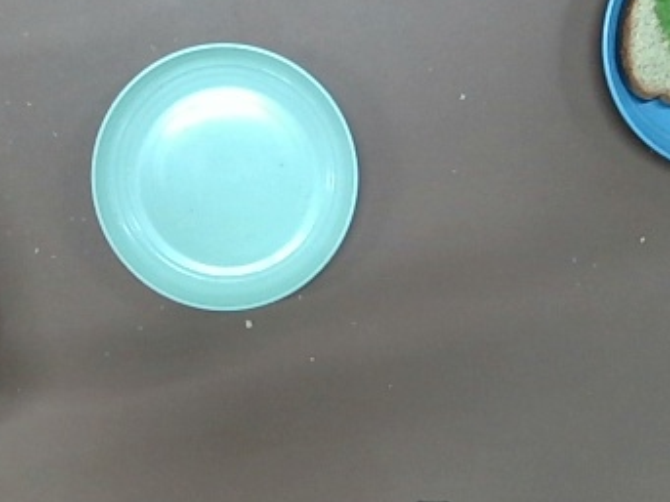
depth of the blue plate at (225, 157)
[mm]
Answer: 579 millimeters
how wide is the blue plate at (225, 157), more than 480 millimeters?
Answer: no
